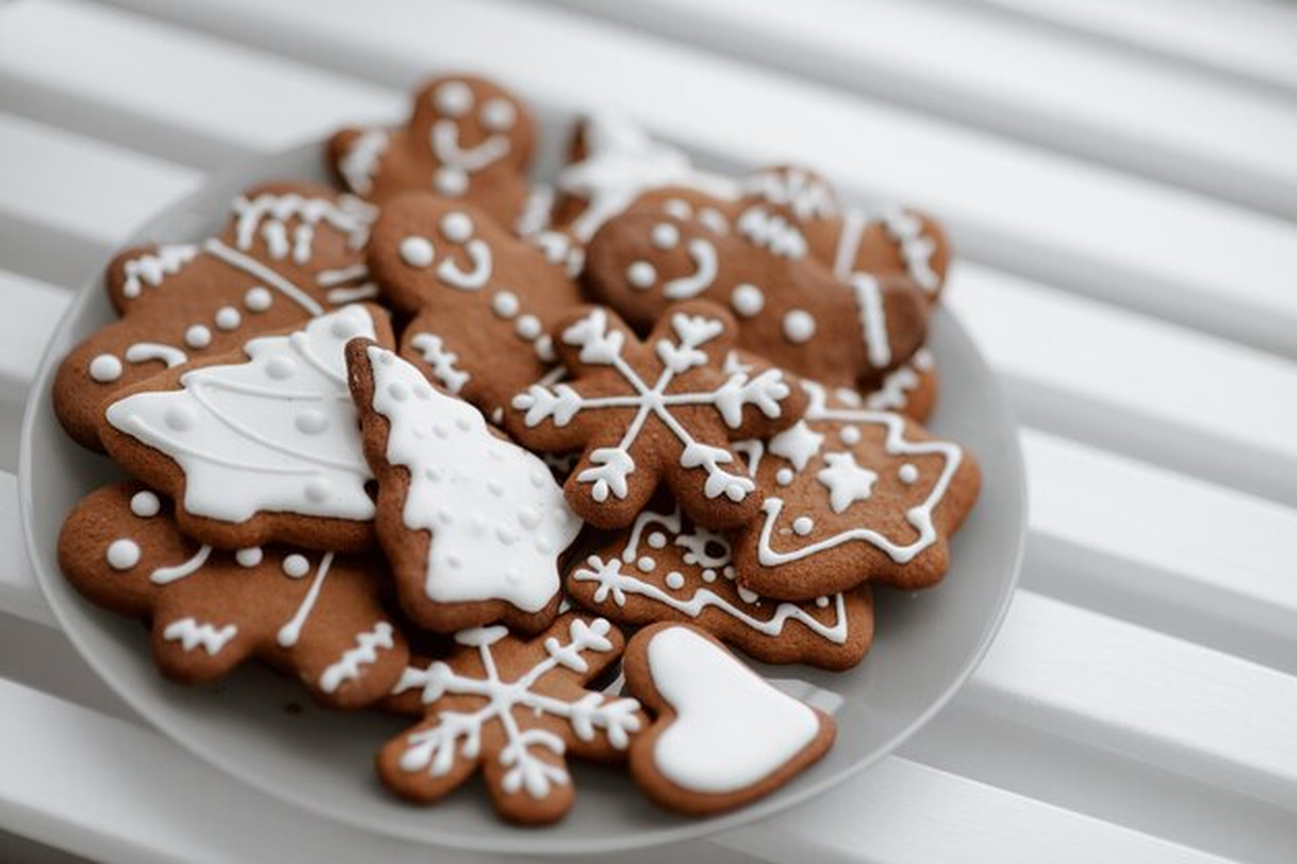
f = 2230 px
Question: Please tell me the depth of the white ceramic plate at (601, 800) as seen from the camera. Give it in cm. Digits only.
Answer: 52.6

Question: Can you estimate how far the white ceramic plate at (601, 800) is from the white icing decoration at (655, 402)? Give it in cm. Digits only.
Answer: 10.4

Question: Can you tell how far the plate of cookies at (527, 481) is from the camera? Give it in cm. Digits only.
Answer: 55.5

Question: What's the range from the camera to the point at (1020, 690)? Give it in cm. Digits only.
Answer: 59.9

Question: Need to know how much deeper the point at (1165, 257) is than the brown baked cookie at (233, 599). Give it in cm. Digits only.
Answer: 18.0

